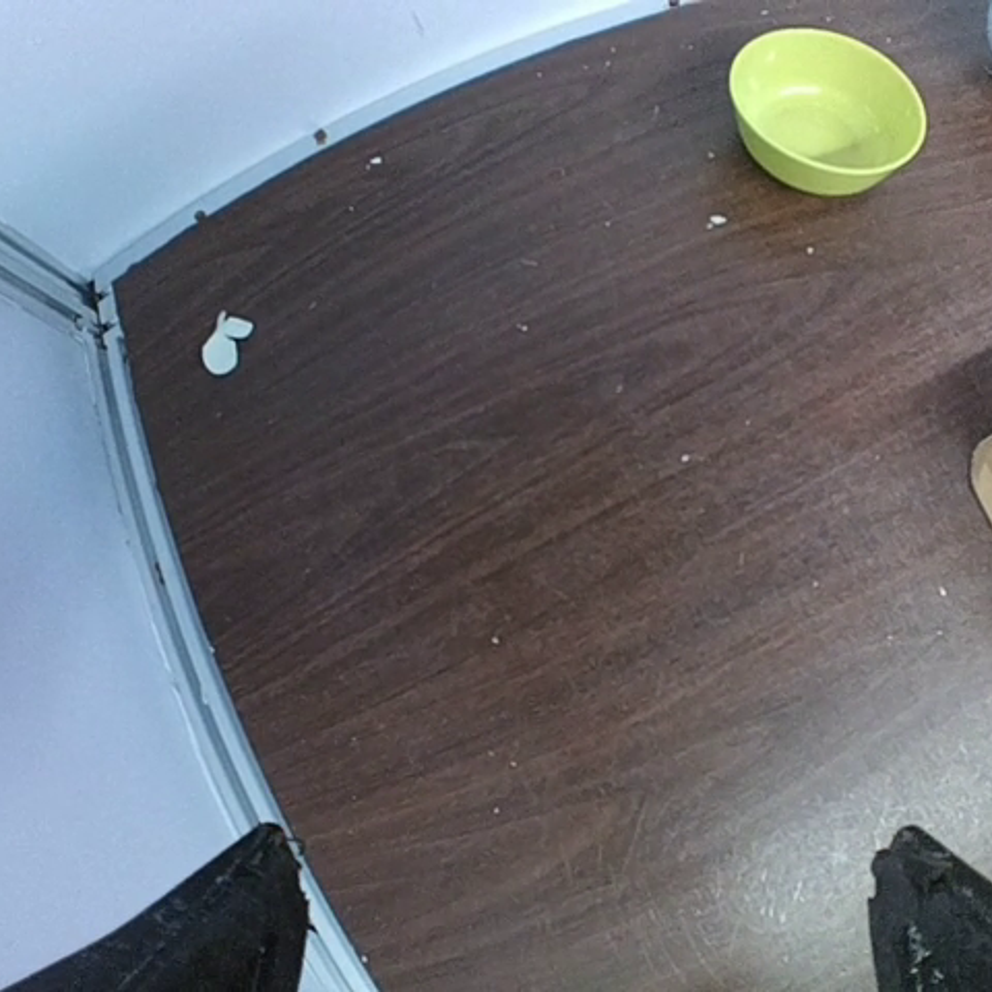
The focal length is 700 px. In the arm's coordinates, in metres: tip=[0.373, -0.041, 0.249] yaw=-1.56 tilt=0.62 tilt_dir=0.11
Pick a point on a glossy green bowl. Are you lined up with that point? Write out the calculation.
Glossy green bowl: at (831, 114)
Spot straight below the gripper: (622, 719)
Offset right in the picture ≈ 0.136 m
Offset up in the picture ≈ 0.347 m
Picture right, in the arm's axes = (cos(yaw), sin(yaw)) = (cos(-1.56), sin(-1.56)) = (0.011, -1.000)
Picture up, in the arm's axes = (-sin(yaw), cos(yaw)) = (1.000, 0.011)
Move = offset right * picture right + offset up * picture up = 0.136 * (0.011, -1.000) + 0.347 * (1.000, 0.011) = (0.348, -0.132) m
Target = tip + move = (0.373, -0.041) + (0.348, -0.132) = (0.721, -0.173) m
Length of the move = sqrt(0.348^2 + (-0.132)^2) = 0.372 m
Lined up (within 0.02 m)? 0.372 >= 0.02, so no
